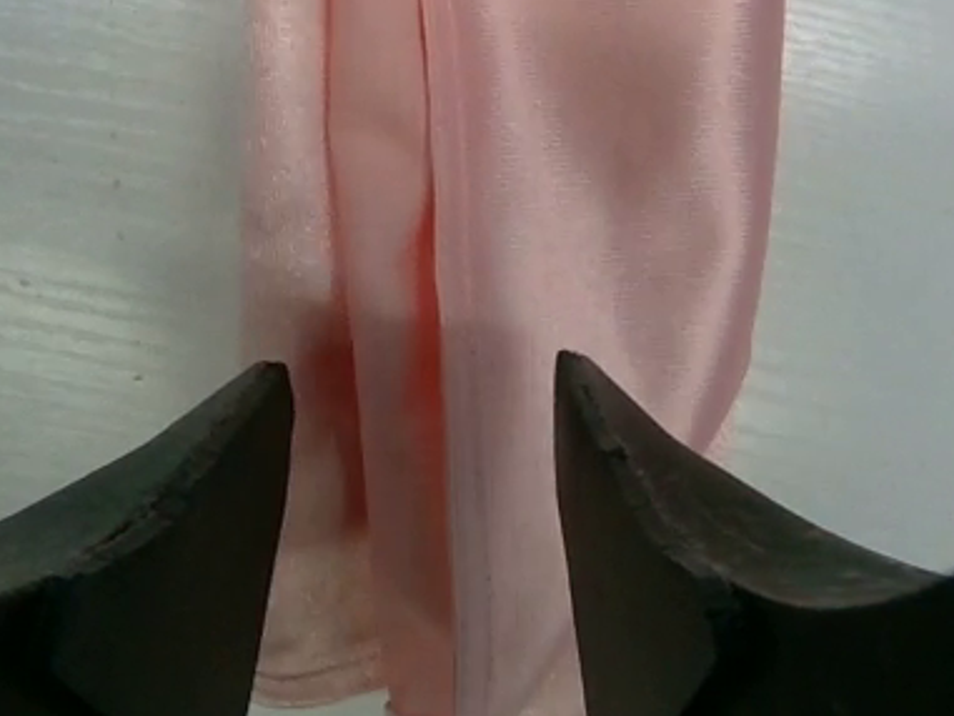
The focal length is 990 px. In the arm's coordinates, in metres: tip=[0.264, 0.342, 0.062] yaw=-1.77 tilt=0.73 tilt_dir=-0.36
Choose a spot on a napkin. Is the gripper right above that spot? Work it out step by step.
Napkin: at (552, 28)
Going straight down, the gripper lands at: (413, 366)
Error right in the image ≈ 0.024 m
Error up in the image ≈ 0.054 m
Image right, in the arm's axes = (cos(yaw), sin(yaw)) = (cos(-1.77), sin(-1.77)) = (-0.198, -0.980)
Image up, in the arm's axes = (-sin(yaw), cos(yaw)) = (0.980, -0.198)
Move = error right × image right + error up × image up = 0.024 × (-0.198, -0.980) + 0.054 × (0.980, -0.198) = (0.048, -0.034) m
New position = tip + move = (0.264, 0.342) + (0.048, -0.034) = (0.312, 0.308) m
Length of the move = √(0.048² + (-0.034)²) = 0.059 m
Lined up (within 0.02 m)? 0.059 ≥ 0.02, so no
